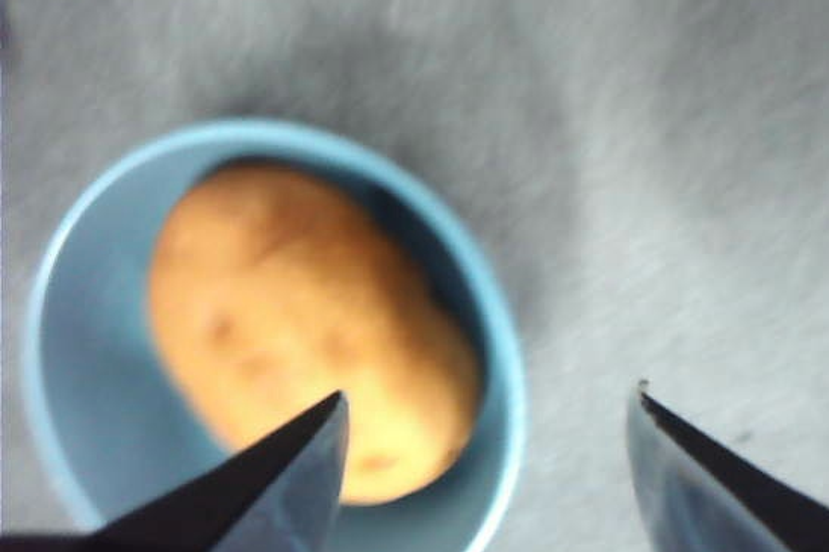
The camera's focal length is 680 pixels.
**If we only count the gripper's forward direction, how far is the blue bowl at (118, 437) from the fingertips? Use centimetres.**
3.8 cm

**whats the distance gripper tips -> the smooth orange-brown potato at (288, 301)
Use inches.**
2.0 in

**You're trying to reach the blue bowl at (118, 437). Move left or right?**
left

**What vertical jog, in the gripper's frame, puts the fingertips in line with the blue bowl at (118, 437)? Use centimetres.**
down: 3.3 cm

